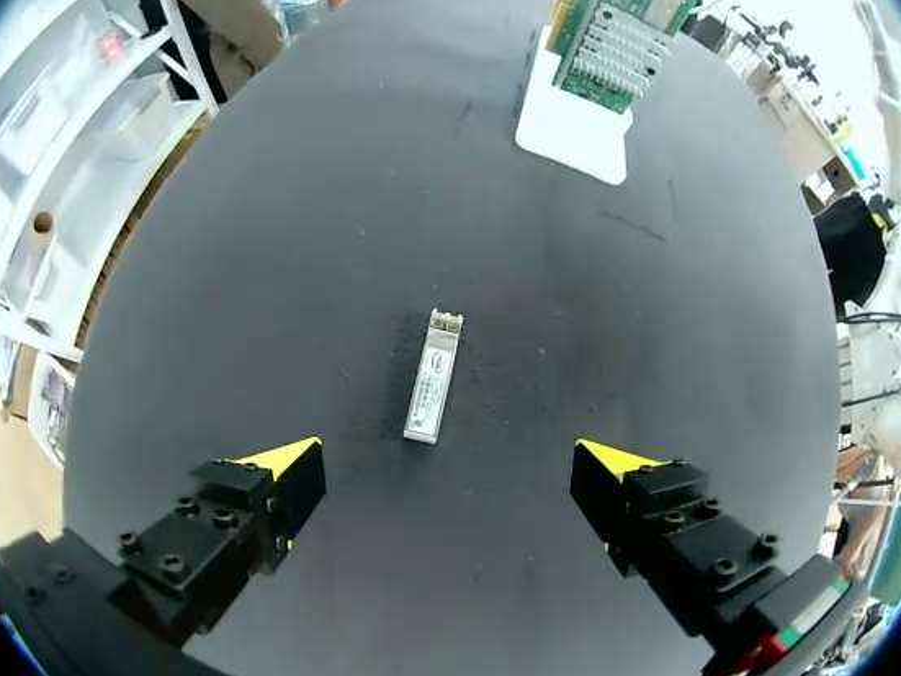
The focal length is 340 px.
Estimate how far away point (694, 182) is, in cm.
22.1
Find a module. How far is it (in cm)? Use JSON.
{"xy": [434, 374], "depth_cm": 14.3}
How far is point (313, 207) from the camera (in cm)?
16.8
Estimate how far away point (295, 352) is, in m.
0.14
